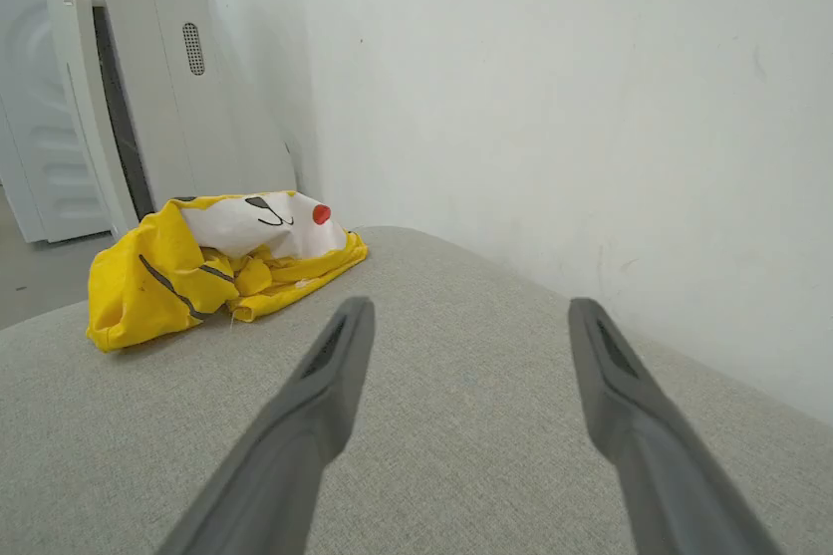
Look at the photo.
From the viewpoint of this photo, the cloth at 240,252 is 0.410 metres away.
A grasp on the cloth at 240,252 requires a jaw opening of about 0.093 metres.
